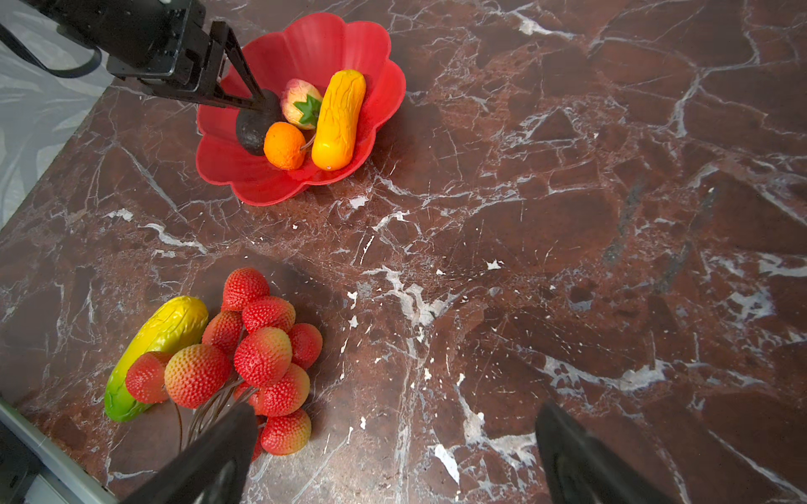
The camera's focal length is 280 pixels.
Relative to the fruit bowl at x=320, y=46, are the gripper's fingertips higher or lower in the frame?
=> lower
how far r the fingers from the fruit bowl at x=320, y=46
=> 16.7 inches
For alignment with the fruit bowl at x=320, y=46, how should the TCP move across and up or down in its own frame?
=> left by 3.5 inches, up by 5.8 inches
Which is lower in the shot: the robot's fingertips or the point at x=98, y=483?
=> the point at x=98, y=483
